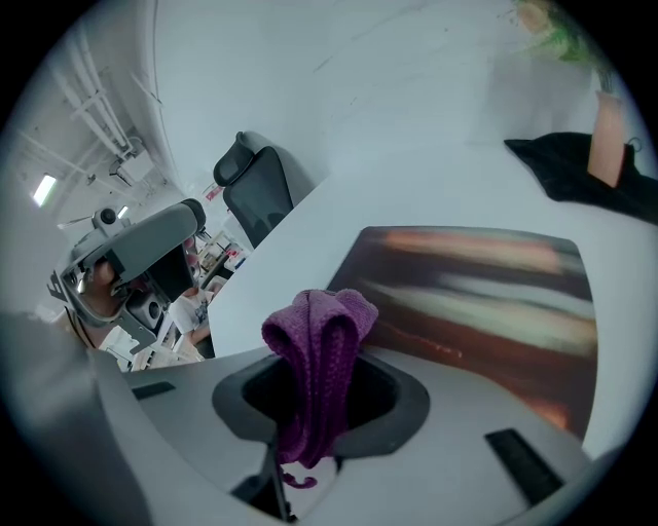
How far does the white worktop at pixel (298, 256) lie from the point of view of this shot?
about 26.0 cm

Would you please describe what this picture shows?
A dark gripper holds a bunched purple cloth over a white table with a brown, streaky-patterned mat, a black cloth and a pinkish vase of flowers, while a black office chair and a cluttered room with robotic equipment are visible to the left.

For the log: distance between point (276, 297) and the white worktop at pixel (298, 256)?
about 7.9 cm

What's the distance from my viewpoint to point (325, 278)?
about 18.8 cm

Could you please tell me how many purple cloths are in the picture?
There is one purple cloth.

